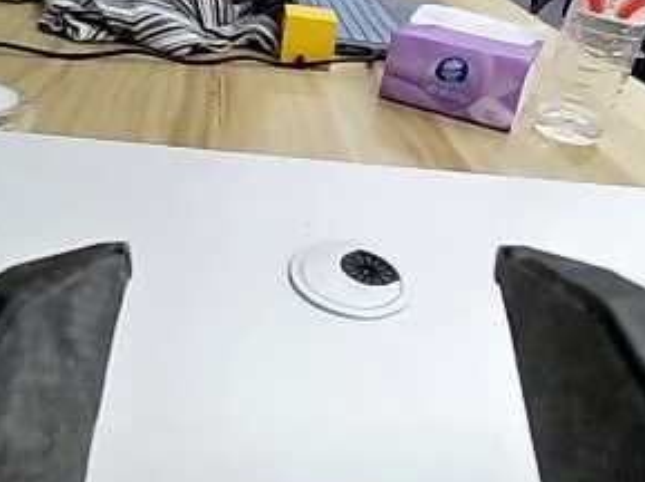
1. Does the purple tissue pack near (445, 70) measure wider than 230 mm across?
No.
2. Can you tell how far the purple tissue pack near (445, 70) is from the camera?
0.568 m.
